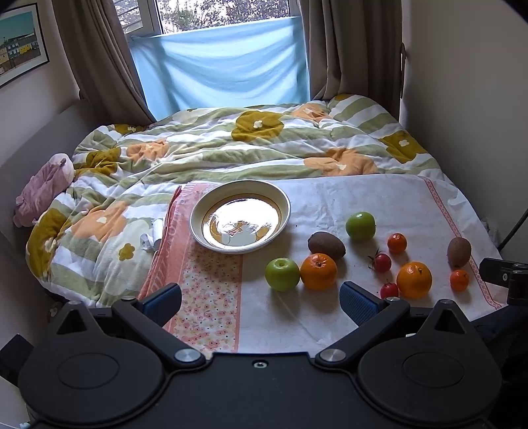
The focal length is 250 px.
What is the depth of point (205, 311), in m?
0.38
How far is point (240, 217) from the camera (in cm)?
50.3
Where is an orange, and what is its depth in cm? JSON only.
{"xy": [317, 268], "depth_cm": 35.8}
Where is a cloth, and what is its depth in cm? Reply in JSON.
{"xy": [248, 63], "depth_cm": 135.9}
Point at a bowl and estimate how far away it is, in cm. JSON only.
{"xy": [239, 216], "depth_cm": 50.5}
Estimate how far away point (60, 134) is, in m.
0.99
